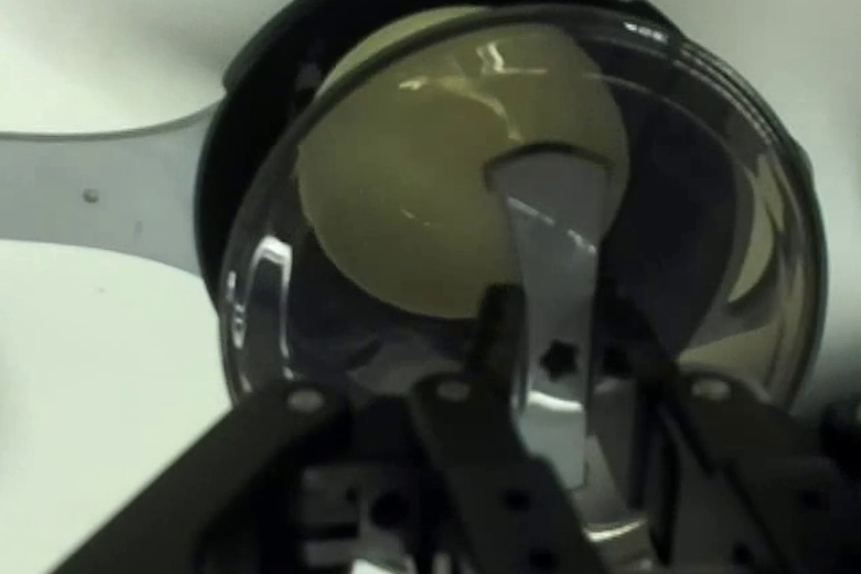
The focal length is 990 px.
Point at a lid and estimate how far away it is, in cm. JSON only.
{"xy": [533, 148], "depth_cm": 17.5}
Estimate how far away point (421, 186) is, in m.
0.18
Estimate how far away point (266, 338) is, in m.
0.19
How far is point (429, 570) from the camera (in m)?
0.12
